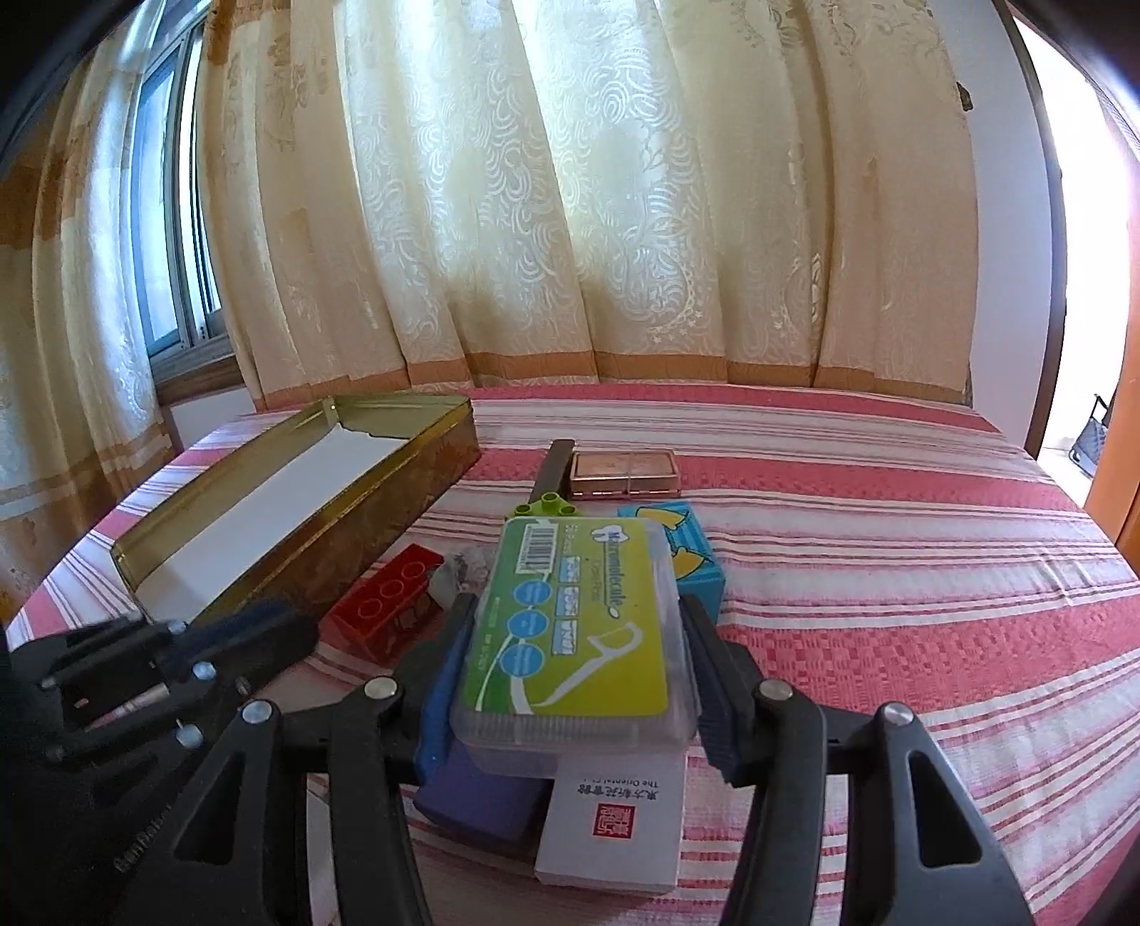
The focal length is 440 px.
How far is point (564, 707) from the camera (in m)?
0.080
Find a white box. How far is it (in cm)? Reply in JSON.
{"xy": [611, 834], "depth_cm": 9.5}
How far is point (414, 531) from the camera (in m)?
0.276
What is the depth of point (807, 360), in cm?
44.3
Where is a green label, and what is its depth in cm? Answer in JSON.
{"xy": [568, 631], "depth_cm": 9.7}
